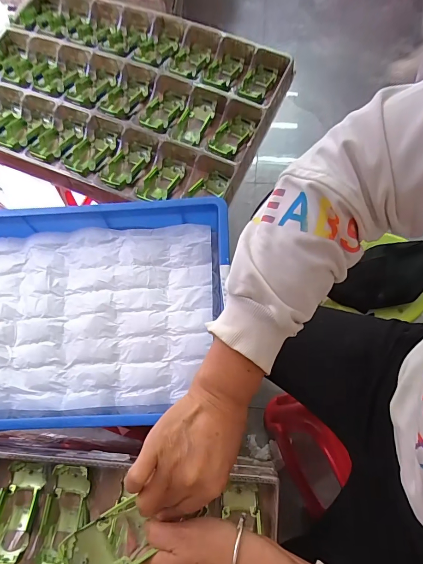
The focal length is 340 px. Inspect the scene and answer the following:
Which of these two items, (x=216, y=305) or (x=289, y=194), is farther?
(x=216, y=305)

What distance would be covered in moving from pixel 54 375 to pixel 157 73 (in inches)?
26.89

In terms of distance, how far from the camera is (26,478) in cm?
45.1

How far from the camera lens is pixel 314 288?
0.943 feet

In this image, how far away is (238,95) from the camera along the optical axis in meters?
0.79

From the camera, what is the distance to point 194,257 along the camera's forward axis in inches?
23.42

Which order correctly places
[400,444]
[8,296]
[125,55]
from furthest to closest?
[125,55]
[8,296]
[400,444]

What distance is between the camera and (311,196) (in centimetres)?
26.9

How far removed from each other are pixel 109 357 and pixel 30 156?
0.47 meters

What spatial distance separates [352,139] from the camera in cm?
26.5

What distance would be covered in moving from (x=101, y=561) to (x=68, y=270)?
454 mm

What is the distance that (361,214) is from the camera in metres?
0.27

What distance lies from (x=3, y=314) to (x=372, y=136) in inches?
22.77

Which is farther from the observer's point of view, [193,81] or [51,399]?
[193,81]

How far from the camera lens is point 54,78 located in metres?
0.88

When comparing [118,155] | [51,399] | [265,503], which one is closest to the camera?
[265,503]

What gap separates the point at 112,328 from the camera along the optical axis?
0.54 meters

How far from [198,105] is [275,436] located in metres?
0.82

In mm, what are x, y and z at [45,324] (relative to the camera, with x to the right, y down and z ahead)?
(-274, 82, 552)

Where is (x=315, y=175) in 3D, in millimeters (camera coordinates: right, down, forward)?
(77, -71, 269)

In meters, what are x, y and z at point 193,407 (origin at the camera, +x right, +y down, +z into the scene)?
(-0.016, 0.116, 0.279)

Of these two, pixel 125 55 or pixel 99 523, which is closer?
pixel 99 523

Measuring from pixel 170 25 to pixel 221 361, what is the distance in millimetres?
916
